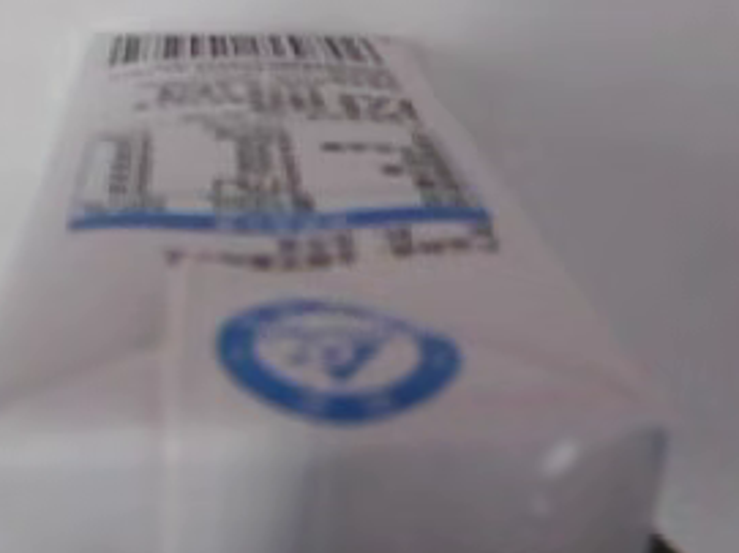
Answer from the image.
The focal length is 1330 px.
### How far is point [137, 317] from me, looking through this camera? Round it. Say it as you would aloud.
eight centimetres

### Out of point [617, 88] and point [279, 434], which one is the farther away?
point [617, 88]

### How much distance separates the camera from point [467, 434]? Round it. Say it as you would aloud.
seven centimetres

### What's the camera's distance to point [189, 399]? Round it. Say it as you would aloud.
seven centimetres

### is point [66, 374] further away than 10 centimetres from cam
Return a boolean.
false

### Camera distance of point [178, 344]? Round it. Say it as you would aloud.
seven centimetres

